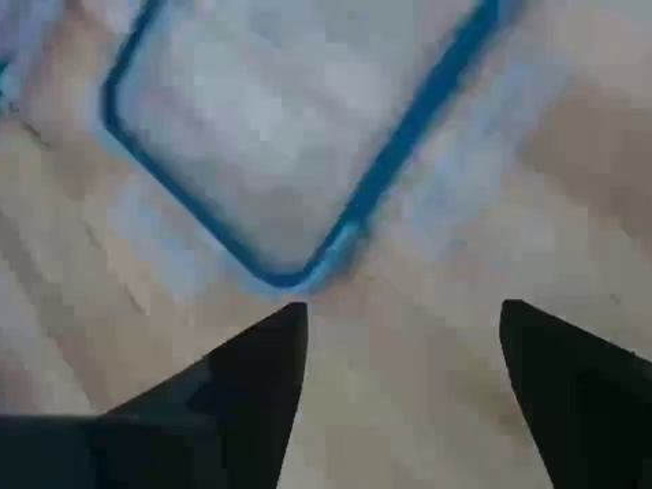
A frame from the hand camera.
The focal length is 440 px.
Question: Find out if the blue-rimmed tub at 397,149 is farther than 70 mm from the camera
Reply YES or NO.
Answer: YES.

Question: What is the depth value of the spot at 548,309?
Answer: ~129 mm.

Question: Say the depth of the spot at 193,467.
Answer: ~51 mm.

Question: Next, the distance between the spot at 356,328 and the spot at 548,309.
Answer: ~67 mm.

